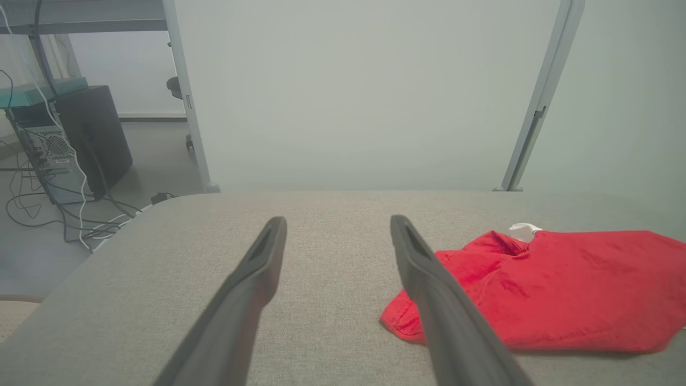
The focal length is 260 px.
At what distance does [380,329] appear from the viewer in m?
0.263

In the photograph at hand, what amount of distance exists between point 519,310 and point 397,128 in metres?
0.622

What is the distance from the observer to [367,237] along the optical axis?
38.8 cm

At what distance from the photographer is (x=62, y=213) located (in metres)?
1.073

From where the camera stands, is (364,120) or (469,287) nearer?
(469,287)

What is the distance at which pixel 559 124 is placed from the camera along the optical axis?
79.4 cm

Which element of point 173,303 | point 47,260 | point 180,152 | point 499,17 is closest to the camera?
point 173,303

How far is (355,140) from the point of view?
0.797 meters

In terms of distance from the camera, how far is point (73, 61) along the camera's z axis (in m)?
2.225

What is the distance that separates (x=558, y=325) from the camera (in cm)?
24.2

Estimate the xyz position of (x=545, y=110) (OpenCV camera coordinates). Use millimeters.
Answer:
(614, -284, 771)

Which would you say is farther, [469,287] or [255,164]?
[255,164]

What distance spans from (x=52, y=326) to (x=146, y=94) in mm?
2925

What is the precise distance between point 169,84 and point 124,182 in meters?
0.611

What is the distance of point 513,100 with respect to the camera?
0.753 meters

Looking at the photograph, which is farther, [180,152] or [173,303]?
[180,152]

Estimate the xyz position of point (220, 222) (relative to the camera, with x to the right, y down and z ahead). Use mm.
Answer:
(-195, 27, 425)

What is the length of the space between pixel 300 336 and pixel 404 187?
701mm

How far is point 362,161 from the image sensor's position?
831 millimetres

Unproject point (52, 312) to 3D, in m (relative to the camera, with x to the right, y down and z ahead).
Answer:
(-0.325, 0.122, 0.279)

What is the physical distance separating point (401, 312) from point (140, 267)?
0.329 m

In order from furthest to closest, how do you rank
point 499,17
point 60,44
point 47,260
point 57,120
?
1. point 60,44
2. point 57,120
3. point 47,260
4. point 499,17

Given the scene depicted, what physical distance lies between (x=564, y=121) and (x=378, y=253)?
83.8 cm
